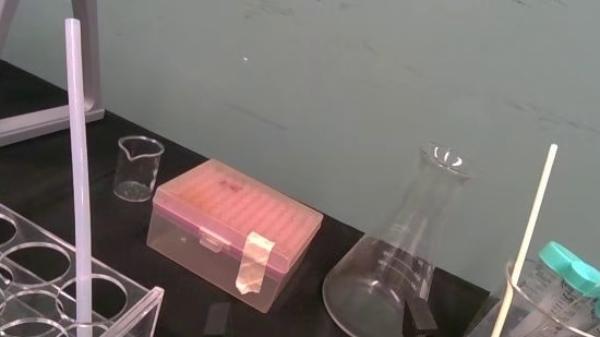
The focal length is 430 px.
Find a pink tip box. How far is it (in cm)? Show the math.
Location: (231, 229)
Edges: (159, 189), (297, 266)
Size in pixels = √((297 - 159)² + (266 - 189)²) = 158 px
Physical size ≈ 11.8 cm
Depth = focal length × physical size / size in pixels = 430 × 11.8 / 158 = 32.1 cm
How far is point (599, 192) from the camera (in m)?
0.616
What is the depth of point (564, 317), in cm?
27.0
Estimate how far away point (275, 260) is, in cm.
30.2
